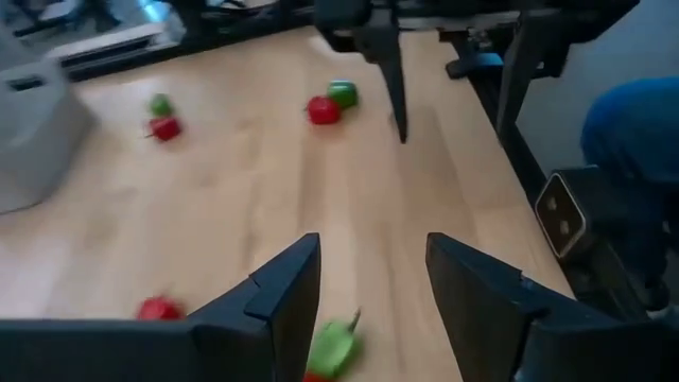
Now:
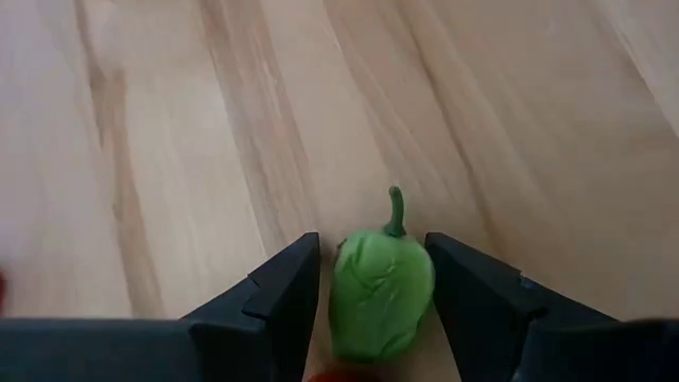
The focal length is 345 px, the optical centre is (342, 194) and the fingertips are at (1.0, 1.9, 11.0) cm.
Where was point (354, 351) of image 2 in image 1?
[318, 372]
